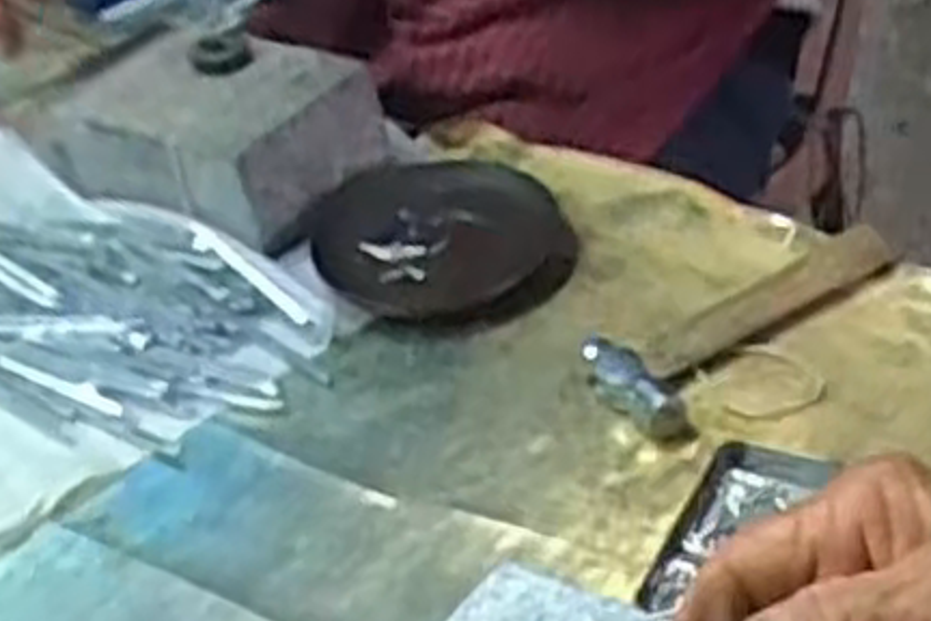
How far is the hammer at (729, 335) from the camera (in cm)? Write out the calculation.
Edges: (595, 389), (896, 257)
Physical size parallel to the image plane ≈ 14.7 cm
Size in pixels = √((896 − 595)² + (389 − 257)²) = 329 px
Focal length ≈ 1480 px
Depth = focal length × physical size / size in pixels = 1480 × 14.7 / 329 = 66.1 cm
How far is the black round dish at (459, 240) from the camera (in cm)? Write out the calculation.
Edges: (309, 240), (577, 240)
Physical size parallel to the image plane ≈ 13.6 cm
Size in pixels = 577 − 309 = 268 px
Depth = focal length × physical size / size in pixels = 1480 × 13.6 / 268 = 75.1 cm
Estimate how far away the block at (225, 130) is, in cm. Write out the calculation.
Edges: (18, 123), (388, 154)
Physical size parallel to the image plane ≈ 20.4 cm
Size in pixels = √((388 − 18)² + (154 − 123)²) = 371 px
Depth = focal length × physical size / size in pixels = 1480 × 20.4 / 371 = 81.4 cm
